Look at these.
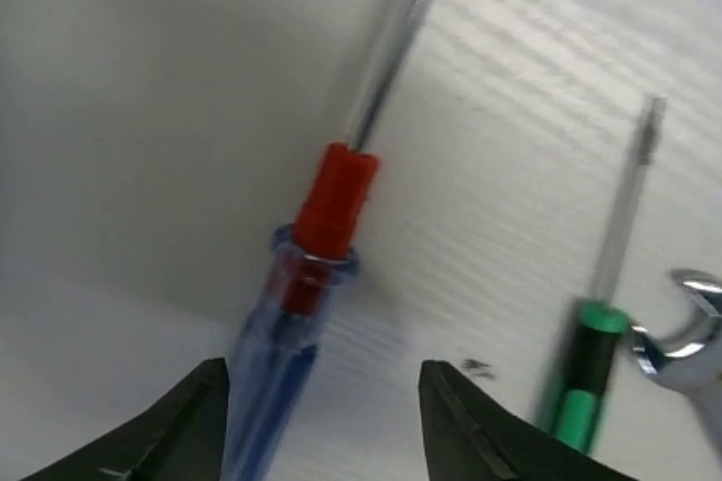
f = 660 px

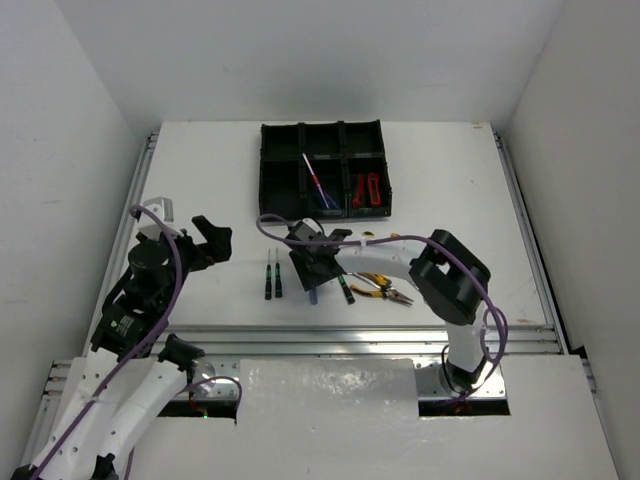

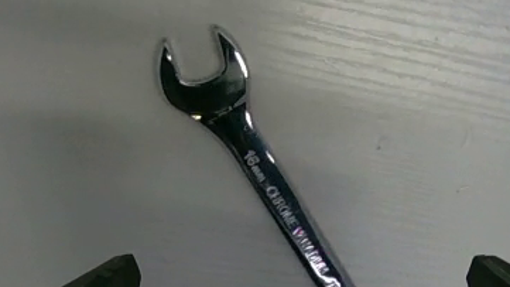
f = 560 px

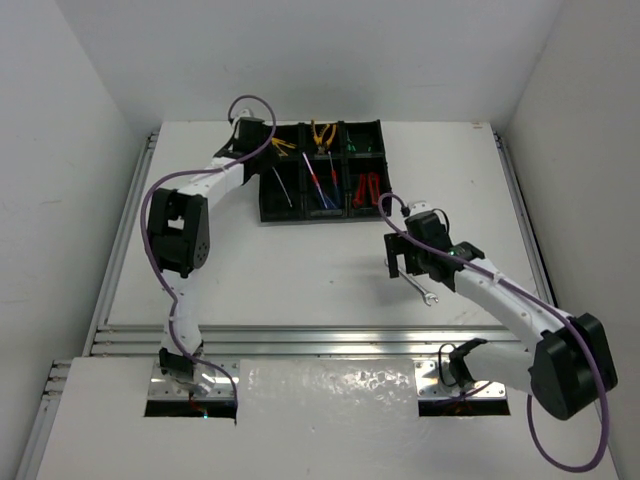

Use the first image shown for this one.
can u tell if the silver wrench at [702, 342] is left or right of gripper Right
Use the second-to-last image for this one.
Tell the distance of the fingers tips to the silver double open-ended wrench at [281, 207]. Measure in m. Approximately 0.070 m
